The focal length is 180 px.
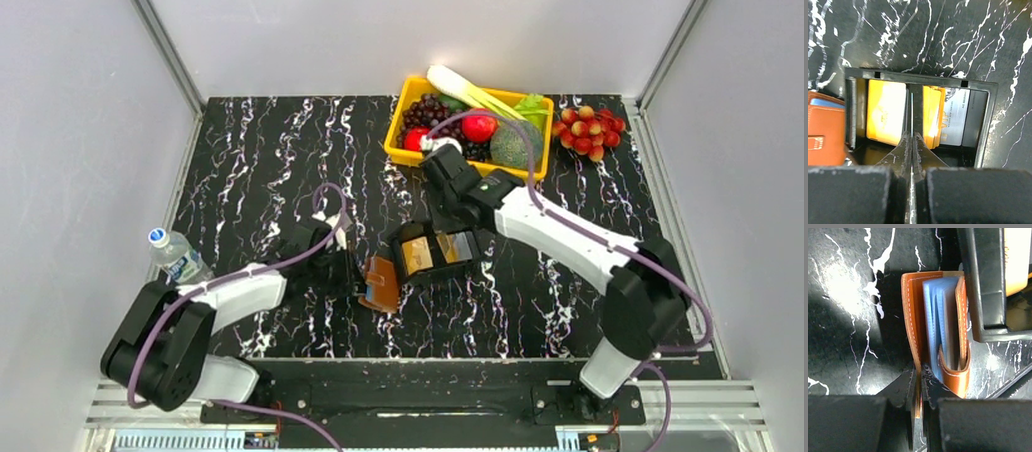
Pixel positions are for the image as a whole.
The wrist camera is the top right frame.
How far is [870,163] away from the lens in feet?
0.732

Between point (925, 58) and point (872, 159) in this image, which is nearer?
point (872, 159)

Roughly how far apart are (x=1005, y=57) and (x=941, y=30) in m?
0.096

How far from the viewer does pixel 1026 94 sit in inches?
10.41

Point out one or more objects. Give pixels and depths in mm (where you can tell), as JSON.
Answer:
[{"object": "thin card", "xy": [912, 109]}, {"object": "small black open-topped box", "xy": [917, 78], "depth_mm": 193}]

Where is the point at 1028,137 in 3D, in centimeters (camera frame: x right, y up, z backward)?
(16.5, -3.9, -27.9)

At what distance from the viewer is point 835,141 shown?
258 millimetres

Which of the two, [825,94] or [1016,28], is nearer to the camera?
[1016,28]

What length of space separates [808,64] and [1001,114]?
0.960 feet

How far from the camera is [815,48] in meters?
0.257

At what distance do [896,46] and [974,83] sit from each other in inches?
4.95

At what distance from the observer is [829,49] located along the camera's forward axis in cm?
25.7

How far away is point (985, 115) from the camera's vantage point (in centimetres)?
19.7

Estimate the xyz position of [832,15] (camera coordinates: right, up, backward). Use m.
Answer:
(-0.120, 0.133, -0.246)

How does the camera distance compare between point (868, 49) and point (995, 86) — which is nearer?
point (995, 86)

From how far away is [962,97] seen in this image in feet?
0.842

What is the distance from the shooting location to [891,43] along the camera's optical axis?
0.831 ft

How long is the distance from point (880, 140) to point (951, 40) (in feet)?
0.564
